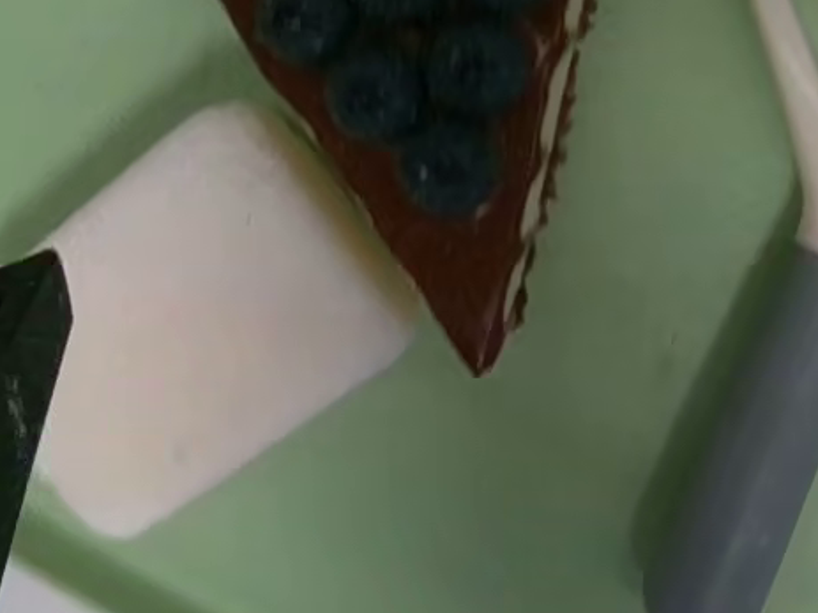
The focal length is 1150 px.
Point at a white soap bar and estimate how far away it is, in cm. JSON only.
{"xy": [237, 288], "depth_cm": 21.5}
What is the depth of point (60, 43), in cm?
23.7
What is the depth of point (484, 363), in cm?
19.6
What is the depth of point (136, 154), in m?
0.24
